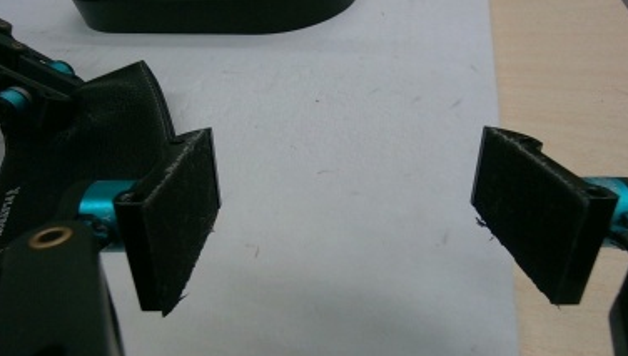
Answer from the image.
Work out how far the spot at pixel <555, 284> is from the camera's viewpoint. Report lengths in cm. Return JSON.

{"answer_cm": 8}

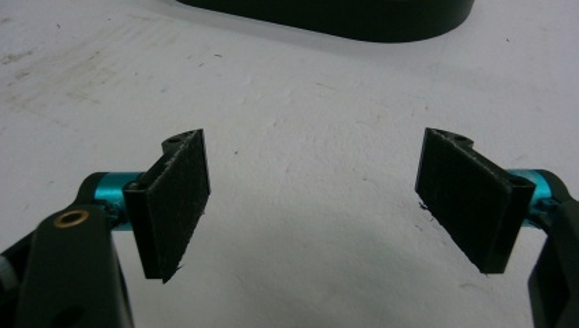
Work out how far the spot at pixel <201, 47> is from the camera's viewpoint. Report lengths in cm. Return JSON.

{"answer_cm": 22}

